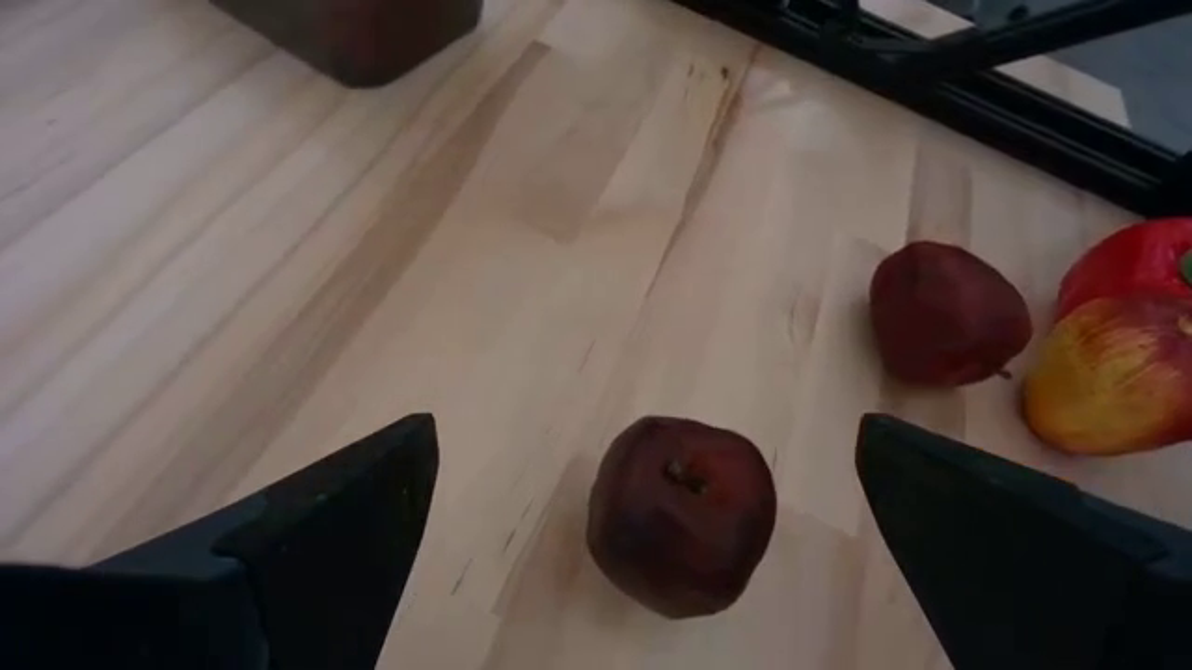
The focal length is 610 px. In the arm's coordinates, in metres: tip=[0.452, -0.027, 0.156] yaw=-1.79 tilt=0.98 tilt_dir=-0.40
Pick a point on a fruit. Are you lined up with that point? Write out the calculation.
Fruit: at (684, 499)
Going straight down, the gripper lands at: (529, 610)
Offset right in the image ≈ 0.035 m
Offset up in the image ≈ 0.020 m
Image right, in the arm's axes = (cos(yaw), sin(yaw)) = (cos(-1.79), sin(-1.79)) = (-0.217, -0.976)
Image up, in the arm's axes = (-sin(yaw), cos(yaw)) = (0.976, -0.217)
Move = offset right × image right + offset up × image up = 0.035 × (-0.217, -0.976) + 0.020 × (0.976, -0.217) = (0.012, -0.039) m
Goal = tip + move = (0.452, -0.027) + (0.012, -0.039) = (0.464, -0.066) m
Distance to move = √(0.012² + (-0.039)²) = 0.041 m
Lined up (within 0.02 m)? 0.041 ≥ 0.02, so no
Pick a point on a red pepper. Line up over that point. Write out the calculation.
Red pepper: at (1140, 261)
Going straight down, the gripper lands at: (529, 610)
Offset right in the image ≈ 0.300 m
Offset up in the image ≈ 0.168 m
Image right, in the arm's axes = (cos(yaw), sin(yaw)) = (cos(-1.79), sin(-1.79)) = (-0.217, -0.976)
Image up, in the arm's axes = (-sin(yaw), cos(yaw)) = (0.976, -0.217)
Move = offset right × image right + offset up × image up = 0.300 × (-0.217, -0.976) + 0.168 × (0.976, -0.217) = (0.099, -0.329) m
Goal = tip + move = (0.452, -0.027) + (0.099, -0.329) = (0.551, -0.356) m
Distance to move = √(0.099² + (-0.329)²) = 0.344 m
Lined up before the move (within 0.02 m)? 0.344 ≥ 0.02, so no
